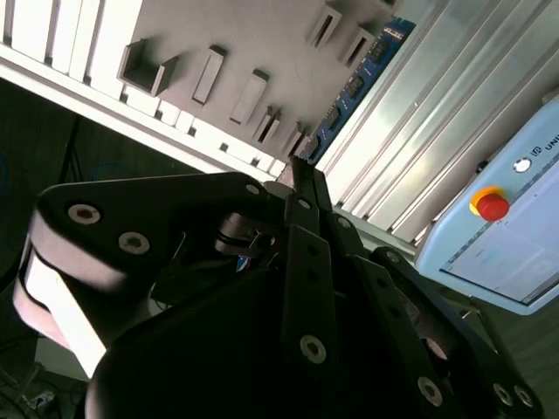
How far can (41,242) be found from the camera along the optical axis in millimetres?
72

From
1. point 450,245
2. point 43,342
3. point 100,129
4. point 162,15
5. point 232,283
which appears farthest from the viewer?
point 43,342

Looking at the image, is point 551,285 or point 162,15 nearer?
point 162,15

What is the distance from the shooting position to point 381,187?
1.373ft

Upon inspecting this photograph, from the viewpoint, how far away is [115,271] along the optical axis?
6.9 cm

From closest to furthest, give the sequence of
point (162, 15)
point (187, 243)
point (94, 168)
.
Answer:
point (187, 243)
point (162, 15)
point (94, 168)

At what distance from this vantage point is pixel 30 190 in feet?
4.671

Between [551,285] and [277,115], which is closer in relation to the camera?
[277,115]

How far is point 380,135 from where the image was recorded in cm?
38.3

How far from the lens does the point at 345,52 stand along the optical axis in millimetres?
314

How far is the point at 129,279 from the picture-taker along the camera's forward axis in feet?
0.230

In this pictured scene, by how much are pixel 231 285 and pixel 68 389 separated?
270.6 centimetres

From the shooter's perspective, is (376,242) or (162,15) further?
(376,242)

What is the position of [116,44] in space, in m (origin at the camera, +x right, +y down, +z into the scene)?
(-0.162, -0.163, 0.342)

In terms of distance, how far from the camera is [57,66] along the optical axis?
358 mm

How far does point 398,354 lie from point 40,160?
5.255 ft

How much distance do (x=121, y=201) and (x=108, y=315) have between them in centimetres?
2.7

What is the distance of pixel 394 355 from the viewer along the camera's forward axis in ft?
0.241

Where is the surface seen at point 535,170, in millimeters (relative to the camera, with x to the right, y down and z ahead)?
(267, -37, 355)

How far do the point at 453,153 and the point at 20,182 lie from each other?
161.3cm

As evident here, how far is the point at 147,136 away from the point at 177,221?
337 mm

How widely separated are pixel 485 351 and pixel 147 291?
3.62 inches

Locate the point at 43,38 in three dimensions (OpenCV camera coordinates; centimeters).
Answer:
(-23.6, -16.8, 34.3)
